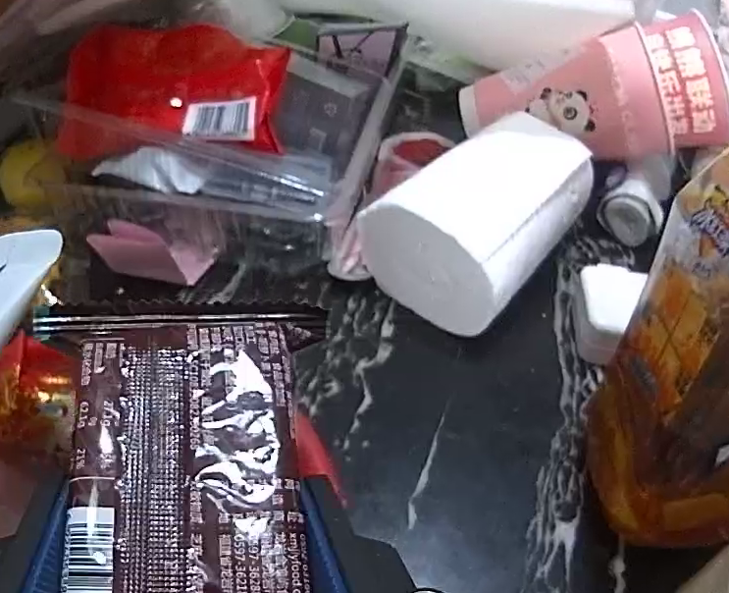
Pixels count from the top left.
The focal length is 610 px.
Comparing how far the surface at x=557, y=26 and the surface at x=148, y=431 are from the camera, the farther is the surface at x=557, y=26.
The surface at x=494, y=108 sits 368 mm from the camera.
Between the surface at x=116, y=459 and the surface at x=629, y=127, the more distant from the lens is the surface at x=629, y=127.
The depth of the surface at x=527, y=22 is 352 mm.
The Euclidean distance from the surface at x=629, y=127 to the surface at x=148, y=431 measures 333 mm.
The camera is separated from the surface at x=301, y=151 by 322 mm.
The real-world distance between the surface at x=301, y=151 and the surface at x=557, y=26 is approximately 187 mm.
